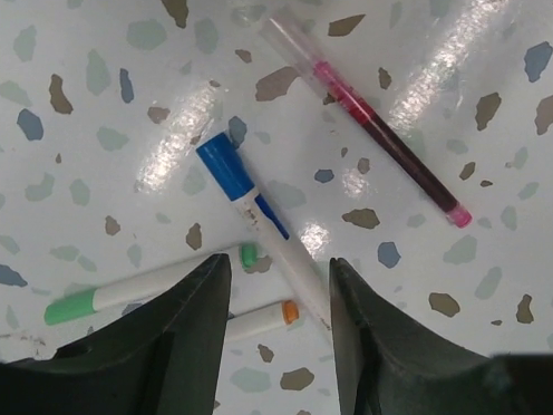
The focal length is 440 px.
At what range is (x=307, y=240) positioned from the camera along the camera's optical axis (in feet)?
0.769

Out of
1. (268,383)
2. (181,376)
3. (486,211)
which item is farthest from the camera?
(268,383)

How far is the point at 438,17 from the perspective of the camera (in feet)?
0.638

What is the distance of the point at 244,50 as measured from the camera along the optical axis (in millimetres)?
205

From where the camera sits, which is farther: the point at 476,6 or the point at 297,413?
the point at 297,413

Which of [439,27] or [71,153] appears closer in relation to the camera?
[439,27]

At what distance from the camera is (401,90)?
0.677 feet

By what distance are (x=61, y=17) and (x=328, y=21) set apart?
12.5cm

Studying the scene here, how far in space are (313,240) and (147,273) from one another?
0.308 ft

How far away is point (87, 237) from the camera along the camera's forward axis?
0.791ft

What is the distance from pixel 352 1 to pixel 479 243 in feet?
0.464

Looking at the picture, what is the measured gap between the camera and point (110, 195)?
232 millimetres

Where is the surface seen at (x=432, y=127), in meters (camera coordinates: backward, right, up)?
(-0.211, 0.078, 0.040)

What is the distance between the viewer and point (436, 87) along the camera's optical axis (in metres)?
0.205

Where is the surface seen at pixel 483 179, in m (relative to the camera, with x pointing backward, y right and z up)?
(-0.218, 0.107, 0.015)

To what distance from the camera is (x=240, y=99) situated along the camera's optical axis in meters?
0.212

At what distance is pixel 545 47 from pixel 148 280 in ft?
0.774

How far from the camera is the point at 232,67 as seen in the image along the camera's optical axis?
0.208m

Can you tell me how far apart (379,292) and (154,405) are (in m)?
0.190

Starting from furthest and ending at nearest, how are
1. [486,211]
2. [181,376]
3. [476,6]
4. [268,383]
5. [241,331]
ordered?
[268,383]
[241,331]
[486,211]
[476,6]
[181,376]

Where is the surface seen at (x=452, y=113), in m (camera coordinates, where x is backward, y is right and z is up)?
(-0.208, 0.087, 0.047)

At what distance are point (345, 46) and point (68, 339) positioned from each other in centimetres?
22.6

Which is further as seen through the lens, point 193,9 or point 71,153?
point 71,153
